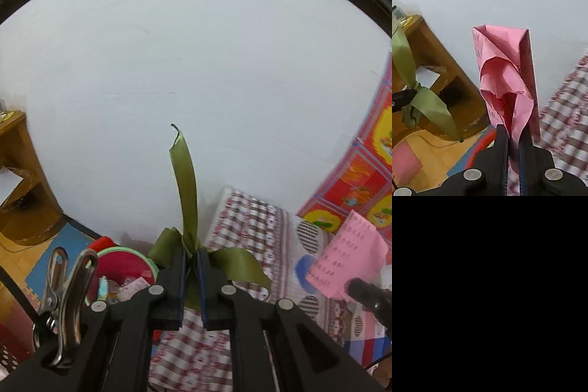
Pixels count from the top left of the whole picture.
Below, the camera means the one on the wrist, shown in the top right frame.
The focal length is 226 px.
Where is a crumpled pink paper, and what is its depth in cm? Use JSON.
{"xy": [507, 75], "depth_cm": 10.7}
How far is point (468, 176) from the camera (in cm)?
7.7
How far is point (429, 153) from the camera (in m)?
1.475
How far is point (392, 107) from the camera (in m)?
0.168
